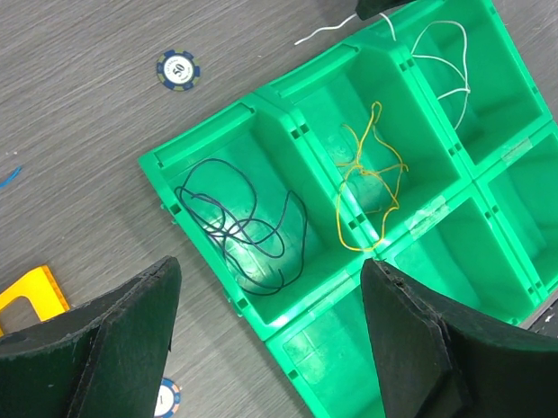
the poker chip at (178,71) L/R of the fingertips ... left
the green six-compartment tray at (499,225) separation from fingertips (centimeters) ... 30
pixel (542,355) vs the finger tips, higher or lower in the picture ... lower
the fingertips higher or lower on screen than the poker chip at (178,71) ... lower
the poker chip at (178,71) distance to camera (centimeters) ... 37
